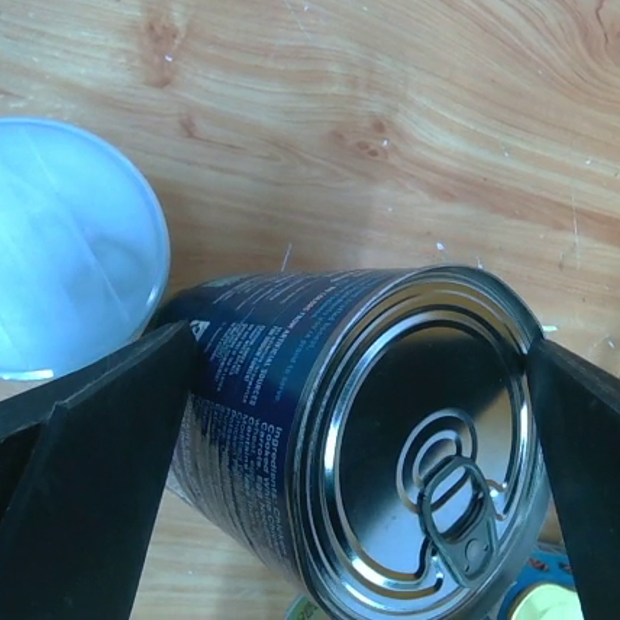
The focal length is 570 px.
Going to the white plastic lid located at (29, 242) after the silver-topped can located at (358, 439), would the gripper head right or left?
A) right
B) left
B
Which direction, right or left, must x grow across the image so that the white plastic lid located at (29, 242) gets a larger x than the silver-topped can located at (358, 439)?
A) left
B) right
A
